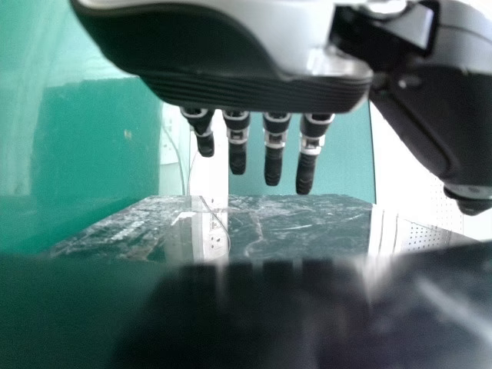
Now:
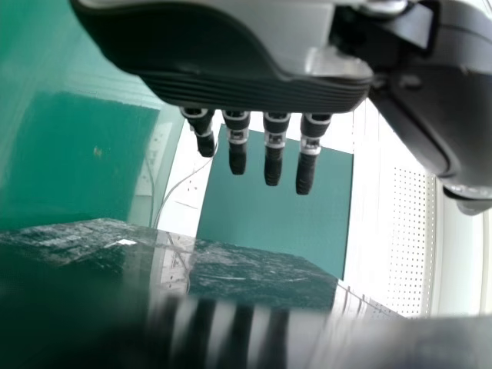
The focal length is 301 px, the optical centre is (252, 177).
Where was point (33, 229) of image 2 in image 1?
[95, 227]
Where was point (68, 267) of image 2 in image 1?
[156, 255]
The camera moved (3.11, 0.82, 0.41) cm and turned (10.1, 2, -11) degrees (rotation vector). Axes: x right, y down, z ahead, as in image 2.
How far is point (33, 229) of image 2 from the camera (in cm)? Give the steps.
Same point in image 1: (95, 227)
Lens distortion: too large to triangulate
Depth by eye ≈ 17.7 cm
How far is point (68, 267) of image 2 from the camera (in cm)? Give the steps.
Same point in image 1: (156, 255)
Lens distortion: too large to triangulate
Depth by eye ≈ 13.5 cm
